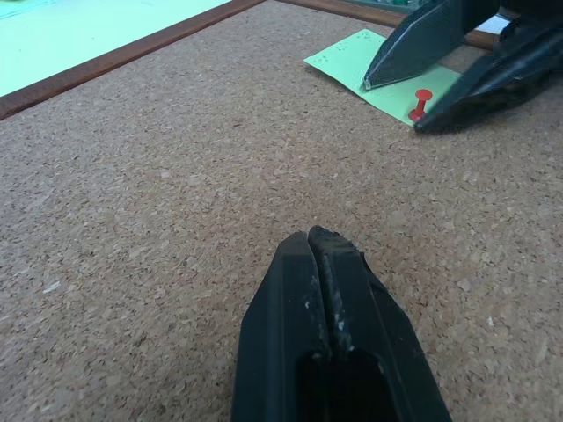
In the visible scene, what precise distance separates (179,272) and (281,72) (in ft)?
0.416

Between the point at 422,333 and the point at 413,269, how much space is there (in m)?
0.020

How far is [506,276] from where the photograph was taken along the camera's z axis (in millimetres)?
99

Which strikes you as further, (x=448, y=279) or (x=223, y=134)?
(x=223, y=134)

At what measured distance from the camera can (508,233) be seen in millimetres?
109

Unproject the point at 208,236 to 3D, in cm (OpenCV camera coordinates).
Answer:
(-2.4, 0.8, 11.3)

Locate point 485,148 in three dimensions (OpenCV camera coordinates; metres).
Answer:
(0.082, -0.026, 0.137)

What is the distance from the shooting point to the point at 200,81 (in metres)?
0.182

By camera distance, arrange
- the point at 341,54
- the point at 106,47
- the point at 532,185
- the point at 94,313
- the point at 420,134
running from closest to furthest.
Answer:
the point at 94,313 → the point at 532,185 → the point at 420,134 → the point at 341,54 → the point at 106,47

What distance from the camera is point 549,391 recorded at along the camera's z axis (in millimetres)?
80

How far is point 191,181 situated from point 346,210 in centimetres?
5.9

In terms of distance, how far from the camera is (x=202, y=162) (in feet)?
0.452

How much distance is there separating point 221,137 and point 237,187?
0.106 feet

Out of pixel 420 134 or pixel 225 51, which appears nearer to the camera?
pixel 420 134

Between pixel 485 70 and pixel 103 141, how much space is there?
15.9 cm

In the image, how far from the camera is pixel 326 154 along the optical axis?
13.8 centimetres

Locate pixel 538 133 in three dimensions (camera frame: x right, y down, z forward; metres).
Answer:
(0.108, -0.033, 0.142)

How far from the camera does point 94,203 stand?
0.125 meters

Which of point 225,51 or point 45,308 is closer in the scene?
point 45,308

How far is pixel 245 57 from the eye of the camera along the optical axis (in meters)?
0.198

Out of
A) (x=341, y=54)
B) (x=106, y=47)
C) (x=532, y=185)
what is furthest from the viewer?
(x=106, y=47)

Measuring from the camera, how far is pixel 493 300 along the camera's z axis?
95mm

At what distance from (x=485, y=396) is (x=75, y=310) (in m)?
0.109
